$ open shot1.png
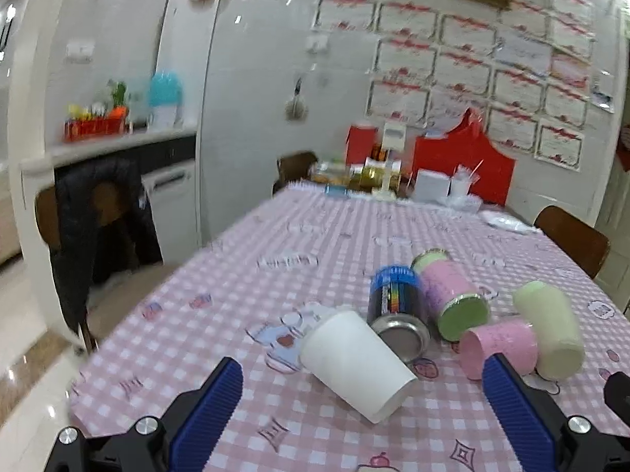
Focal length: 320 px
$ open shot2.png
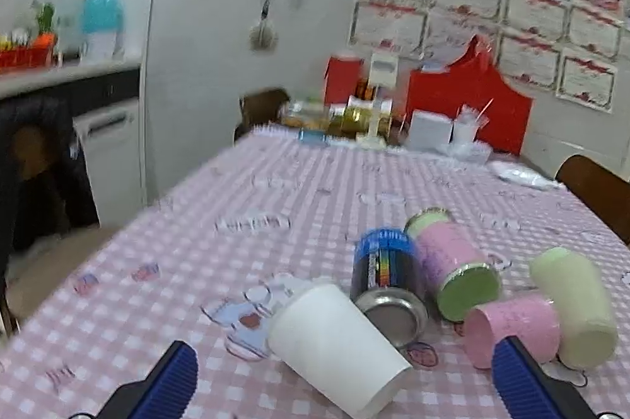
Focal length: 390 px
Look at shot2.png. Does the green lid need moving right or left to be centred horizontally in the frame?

left

